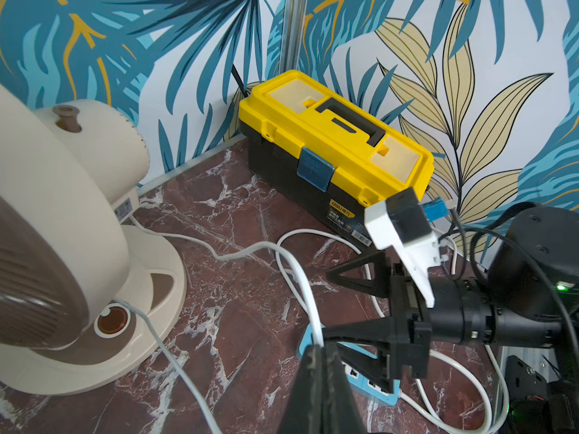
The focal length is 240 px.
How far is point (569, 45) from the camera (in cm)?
35.6
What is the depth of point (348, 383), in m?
0.072
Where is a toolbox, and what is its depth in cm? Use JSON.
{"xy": [333, 157], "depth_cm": 40.1}
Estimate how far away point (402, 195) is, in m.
0.198
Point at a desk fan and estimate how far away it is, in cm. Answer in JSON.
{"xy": [60, 161], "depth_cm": 14.6}
